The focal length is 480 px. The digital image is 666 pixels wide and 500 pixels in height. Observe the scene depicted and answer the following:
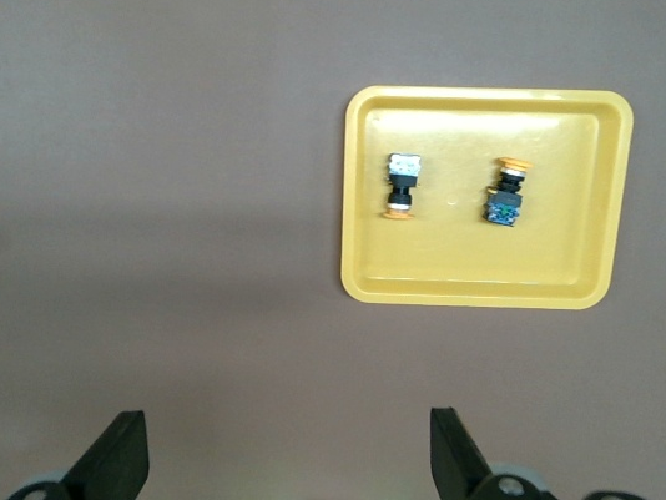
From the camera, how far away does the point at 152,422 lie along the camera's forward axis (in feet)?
2.256

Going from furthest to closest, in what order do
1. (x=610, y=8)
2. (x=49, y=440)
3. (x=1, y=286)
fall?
(x=49, y=440) > (x=1, y=286) > (x=610, y=8)

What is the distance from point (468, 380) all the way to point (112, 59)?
622 mm

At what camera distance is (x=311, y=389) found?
2.200 feet

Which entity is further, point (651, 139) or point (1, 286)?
point (1, 286)

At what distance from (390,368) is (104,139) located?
0.483 m

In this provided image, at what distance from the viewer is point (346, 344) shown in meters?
0.656

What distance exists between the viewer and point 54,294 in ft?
2.137

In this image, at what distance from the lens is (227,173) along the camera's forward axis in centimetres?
61.1

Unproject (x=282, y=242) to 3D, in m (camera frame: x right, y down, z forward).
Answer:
(-0.066, -0.010, 0.628)

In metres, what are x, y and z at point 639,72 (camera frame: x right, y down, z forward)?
(0.364, -0.211, 0.574)

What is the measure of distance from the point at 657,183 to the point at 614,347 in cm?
21.8

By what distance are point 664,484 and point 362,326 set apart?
48.3 cm

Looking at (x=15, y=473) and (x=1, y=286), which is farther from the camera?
(x=15, y=473)

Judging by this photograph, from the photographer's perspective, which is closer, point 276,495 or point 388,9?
point 388,9

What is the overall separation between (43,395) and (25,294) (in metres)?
0.152

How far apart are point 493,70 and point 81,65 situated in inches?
19.94

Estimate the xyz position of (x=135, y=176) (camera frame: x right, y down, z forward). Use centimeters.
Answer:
(-25.6, -9.5, 61.5)

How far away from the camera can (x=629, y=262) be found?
622mm

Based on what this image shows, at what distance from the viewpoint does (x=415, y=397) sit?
0.669 m

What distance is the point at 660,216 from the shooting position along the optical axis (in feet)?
1.999

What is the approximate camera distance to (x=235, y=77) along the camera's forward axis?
0.586m

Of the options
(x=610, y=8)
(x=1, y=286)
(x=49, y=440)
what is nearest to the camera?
(x=610, y=8)
